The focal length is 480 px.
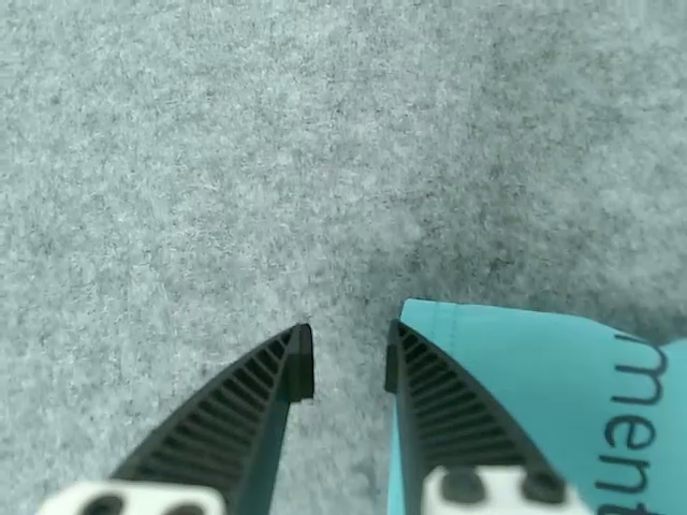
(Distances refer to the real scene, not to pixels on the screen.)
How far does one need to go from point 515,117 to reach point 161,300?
0.496 ft

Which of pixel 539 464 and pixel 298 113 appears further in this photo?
pixel 298 113

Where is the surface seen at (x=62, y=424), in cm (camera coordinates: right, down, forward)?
(-10.5, 6.2, 18.4)

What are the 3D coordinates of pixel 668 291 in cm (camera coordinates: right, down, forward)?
(11.0, 1.0, 16.3)

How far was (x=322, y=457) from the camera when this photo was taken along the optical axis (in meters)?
0.17

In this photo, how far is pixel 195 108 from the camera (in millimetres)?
202

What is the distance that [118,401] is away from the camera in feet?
0.60

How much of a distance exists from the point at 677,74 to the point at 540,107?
0.05 m

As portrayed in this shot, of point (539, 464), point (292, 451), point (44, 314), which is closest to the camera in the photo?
point (539, 464)

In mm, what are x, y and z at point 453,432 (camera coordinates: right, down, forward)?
(21, 32, 90)

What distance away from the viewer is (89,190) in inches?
7.93

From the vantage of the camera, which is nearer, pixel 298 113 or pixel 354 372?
pixel 354 372

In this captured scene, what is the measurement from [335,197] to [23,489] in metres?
0.16

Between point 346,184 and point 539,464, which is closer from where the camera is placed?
point 539,464

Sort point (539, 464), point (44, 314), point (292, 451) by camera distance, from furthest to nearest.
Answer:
1. point (44, 314)
2. point (292, 451)
3. point (539, 464)

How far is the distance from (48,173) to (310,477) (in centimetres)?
16.3

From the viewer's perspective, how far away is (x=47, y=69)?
0.22 meters

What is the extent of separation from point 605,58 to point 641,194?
0.05 meters

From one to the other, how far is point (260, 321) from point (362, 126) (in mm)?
85

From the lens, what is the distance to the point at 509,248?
0.568 feet

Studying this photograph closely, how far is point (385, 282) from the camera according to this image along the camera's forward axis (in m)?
0.18

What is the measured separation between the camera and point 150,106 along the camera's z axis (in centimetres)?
20.5

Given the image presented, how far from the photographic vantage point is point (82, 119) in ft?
0.69
